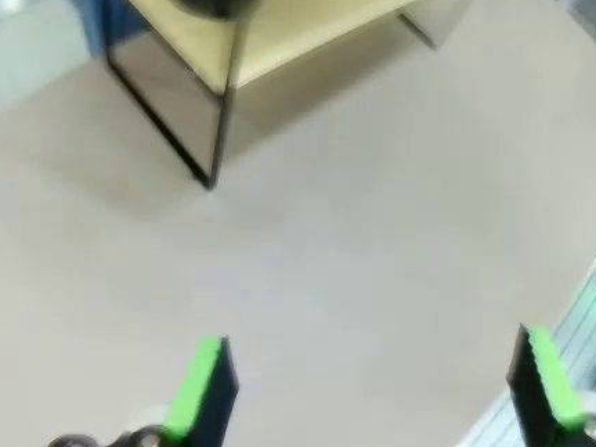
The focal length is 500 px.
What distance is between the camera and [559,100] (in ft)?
2.358

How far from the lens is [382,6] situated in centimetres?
44.3

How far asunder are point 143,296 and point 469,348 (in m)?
0.348

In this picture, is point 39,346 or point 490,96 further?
point 490,96

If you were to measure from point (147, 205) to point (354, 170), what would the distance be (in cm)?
23.4

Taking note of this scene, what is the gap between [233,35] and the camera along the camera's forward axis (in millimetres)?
386

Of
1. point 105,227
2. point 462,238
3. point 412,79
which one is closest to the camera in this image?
point 105,227

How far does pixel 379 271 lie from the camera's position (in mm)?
530

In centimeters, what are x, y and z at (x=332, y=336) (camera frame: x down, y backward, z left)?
(11.3, -49.1, -3.4)

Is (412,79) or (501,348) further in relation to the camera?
(412,79)

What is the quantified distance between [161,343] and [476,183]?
42.1 centimetres

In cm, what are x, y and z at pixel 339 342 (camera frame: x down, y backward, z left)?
(11.8, -49.0, -4.1)

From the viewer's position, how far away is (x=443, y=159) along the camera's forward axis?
0.609m

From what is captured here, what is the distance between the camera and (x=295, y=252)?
0.514 metres

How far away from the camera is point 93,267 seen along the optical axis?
45.5 centimetres

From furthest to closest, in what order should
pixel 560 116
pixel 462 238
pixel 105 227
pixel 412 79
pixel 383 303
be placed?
pixel 560 116 → pixel 412 79 → pixel 462 238 → pixel 383 303 → pixel 105 227

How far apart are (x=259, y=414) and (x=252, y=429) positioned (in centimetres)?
1.6

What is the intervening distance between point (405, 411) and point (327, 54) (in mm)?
439

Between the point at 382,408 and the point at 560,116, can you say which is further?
the point at 560,116

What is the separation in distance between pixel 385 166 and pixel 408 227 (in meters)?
0.078

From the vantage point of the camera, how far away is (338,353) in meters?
0.486

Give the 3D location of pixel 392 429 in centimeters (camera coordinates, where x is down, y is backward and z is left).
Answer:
(20.6, -46.8, -9.3)

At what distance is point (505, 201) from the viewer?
2.007 feet
